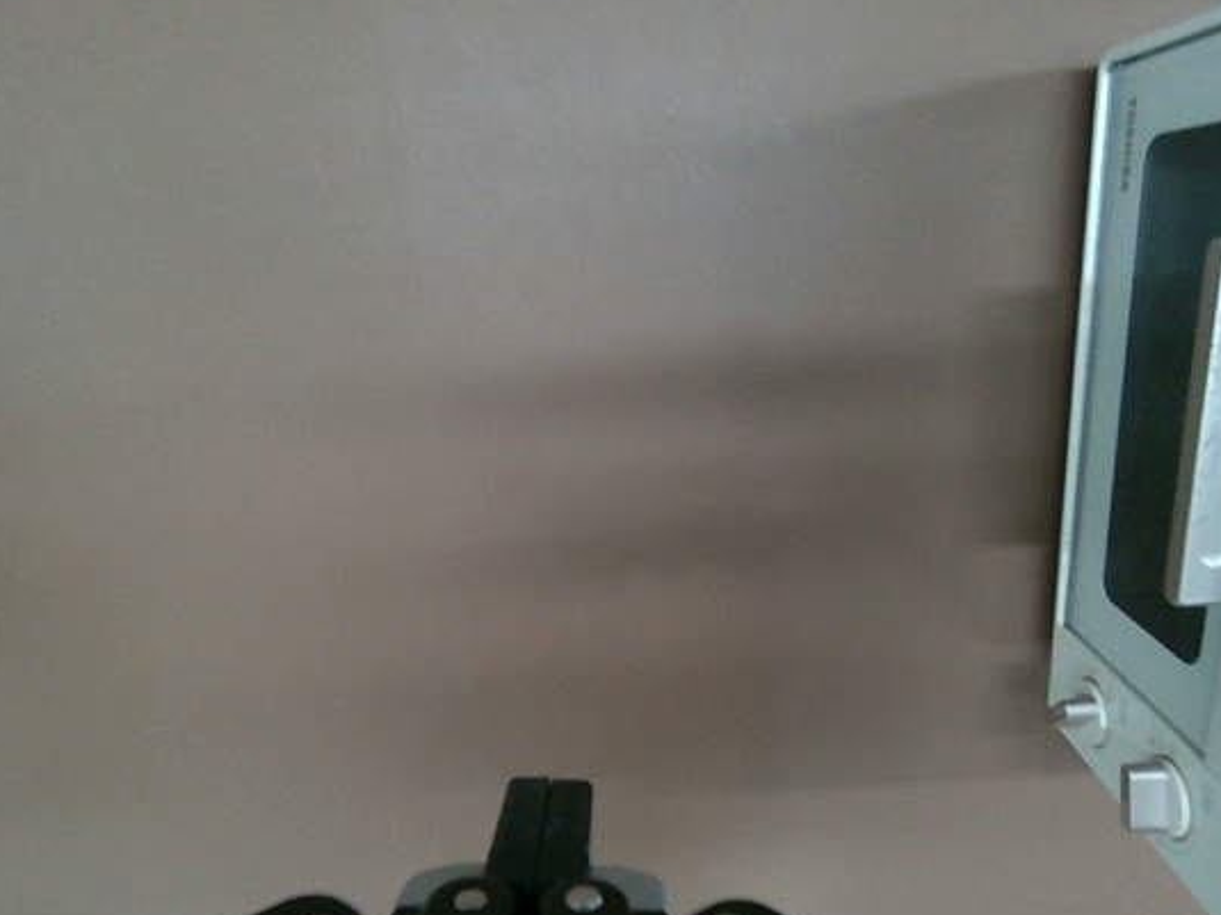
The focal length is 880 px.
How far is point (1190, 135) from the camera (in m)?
0.36
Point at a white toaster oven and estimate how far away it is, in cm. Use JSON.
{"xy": [1192, 683], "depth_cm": 37.9}
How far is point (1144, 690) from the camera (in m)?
0.42
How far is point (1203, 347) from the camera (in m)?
0.31
